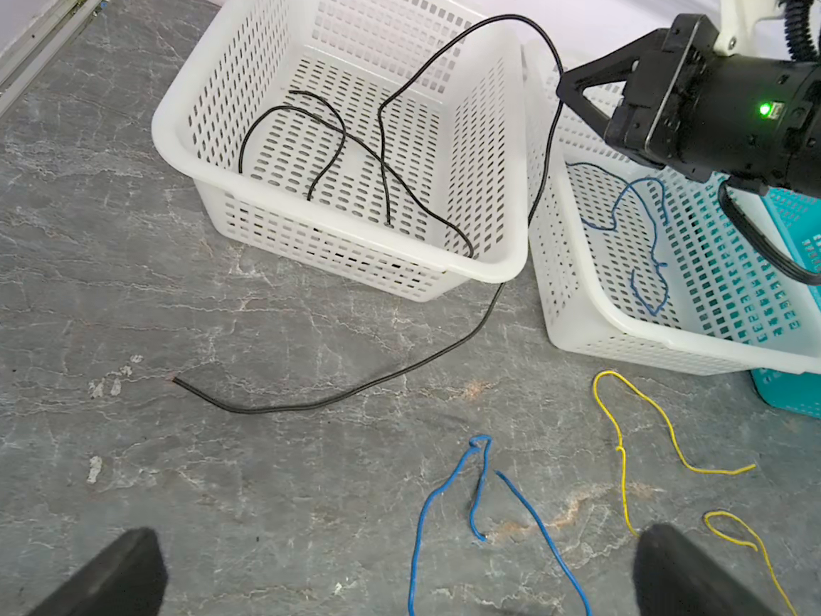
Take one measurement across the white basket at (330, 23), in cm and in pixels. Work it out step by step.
True size ≈ 26.8 cm
Opposite edges: (198, 43), (526, 211)
Size in pixels = √((526 - 198)² + (211 - 43)²) = 369 px
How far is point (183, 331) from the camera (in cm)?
34.5
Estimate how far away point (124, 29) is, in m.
0.48
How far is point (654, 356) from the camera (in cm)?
42.8
